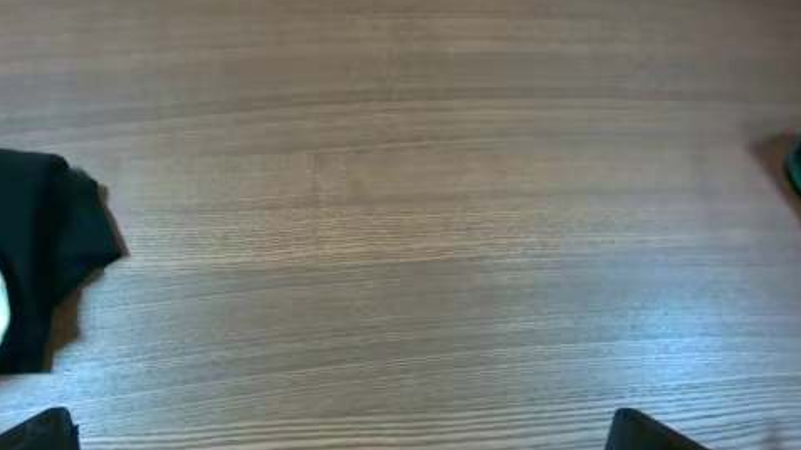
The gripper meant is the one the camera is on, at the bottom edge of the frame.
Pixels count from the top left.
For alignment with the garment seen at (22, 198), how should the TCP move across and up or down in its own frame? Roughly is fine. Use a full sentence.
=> The sideways and vertical offset from the gripper's axis to the garment seen at (22, 198) is 23cm to the left and 7cm down.
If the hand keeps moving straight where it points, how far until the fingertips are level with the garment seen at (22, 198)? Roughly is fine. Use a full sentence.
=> The garment seen at (22, 198) lies ahead of the gripper tips, along the gripper axis, by 28cm.
